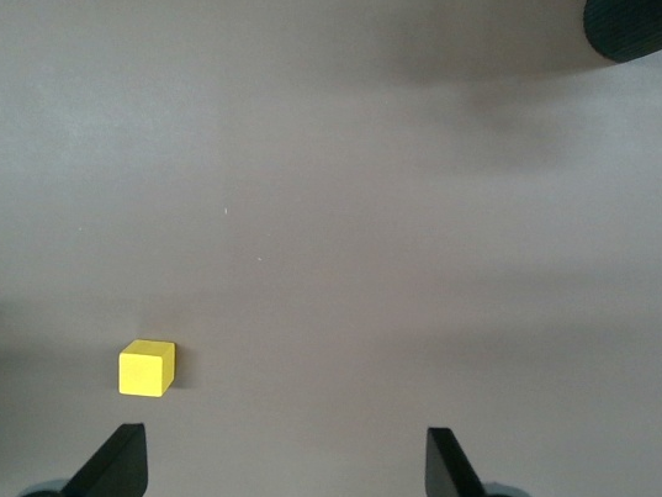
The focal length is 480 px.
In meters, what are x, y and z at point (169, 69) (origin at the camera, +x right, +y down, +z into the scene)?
(-0.178, -0.197, 0.528)

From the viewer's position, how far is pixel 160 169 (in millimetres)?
543

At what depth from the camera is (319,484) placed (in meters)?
0.605

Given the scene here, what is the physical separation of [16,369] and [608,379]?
28.94 inches

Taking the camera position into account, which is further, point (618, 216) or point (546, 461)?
point (546, 461)

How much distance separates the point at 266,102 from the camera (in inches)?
21.05

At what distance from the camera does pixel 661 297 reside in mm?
574

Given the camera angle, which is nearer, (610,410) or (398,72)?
(398,72)

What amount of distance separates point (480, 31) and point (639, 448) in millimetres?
548

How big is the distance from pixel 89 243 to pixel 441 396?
0.464m

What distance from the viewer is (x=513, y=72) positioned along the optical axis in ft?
1.752

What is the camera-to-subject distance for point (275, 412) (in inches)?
23.18

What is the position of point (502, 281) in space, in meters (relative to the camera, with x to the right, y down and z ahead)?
(0.203, 0.040, 0.569)

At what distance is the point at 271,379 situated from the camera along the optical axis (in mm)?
582

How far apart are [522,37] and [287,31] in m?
0.255

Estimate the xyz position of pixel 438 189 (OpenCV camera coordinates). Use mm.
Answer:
(122, -67, 552)

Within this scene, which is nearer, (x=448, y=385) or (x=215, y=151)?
(x=215, y=151)

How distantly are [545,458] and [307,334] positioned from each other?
13.63 inches

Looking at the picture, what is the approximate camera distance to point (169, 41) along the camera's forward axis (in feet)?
1.717

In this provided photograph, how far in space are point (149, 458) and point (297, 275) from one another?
1.010ft

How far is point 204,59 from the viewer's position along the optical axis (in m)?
0.527
